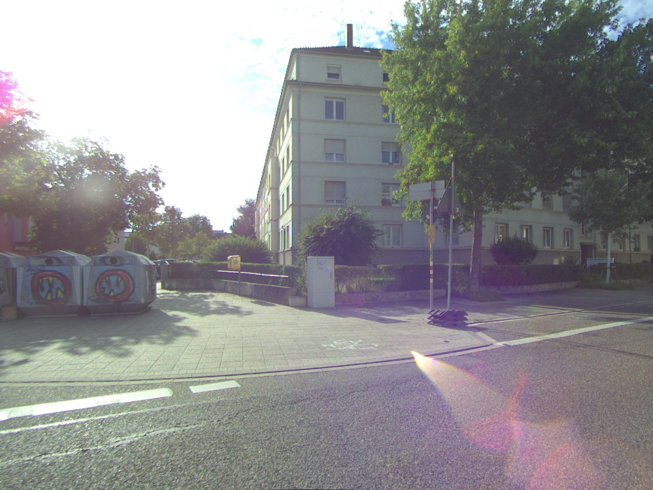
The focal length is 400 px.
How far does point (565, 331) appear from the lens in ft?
25.6

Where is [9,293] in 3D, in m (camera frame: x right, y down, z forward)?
(-7.88, 1.16, 9.65)

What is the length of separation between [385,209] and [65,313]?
2377cm

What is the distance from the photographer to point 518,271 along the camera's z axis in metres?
18.4

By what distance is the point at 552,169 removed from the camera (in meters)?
13.3

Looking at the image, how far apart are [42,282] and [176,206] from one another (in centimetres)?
4157

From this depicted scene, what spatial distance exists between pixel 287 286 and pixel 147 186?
41.7ft

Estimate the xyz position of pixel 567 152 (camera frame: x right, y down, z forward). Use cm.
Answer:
(690, -255, 1186)

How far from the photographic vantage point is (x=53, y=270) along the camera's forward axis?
32.0 feet

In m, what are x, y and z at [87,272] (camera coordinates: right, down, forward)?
(-6.05, 0.66, 9.91)

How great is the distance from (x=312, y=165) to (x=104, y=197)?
14.5 m

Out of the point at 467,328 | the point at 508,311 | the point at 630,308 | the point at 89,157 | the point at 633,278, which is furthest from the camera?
the point at 633,278

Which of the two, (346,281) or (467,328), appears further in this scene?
(346,281)

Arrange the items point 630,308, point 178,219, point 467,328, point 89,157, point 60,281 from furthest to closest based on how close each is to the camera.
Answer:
point 178,219
point 89,157
point 630,308
point 60,281
point 467,328

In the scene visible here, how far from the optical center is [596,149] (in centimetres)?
1242

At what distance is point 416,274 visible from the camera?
1475cm

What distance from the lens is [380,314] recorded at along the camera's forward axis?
962 centimetres

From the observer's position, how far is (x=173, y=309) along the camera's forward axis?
33.0 ft

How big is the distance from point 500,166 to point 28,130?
45.9 feet

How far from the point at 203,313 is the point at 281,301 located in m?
2.92

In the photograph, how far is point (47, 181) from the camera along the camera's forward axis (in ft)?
60.4

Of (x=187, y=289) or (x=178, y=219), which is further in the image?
(x=178, y=219)

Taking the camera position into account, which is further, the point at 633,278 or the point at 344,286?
the point at 633,278
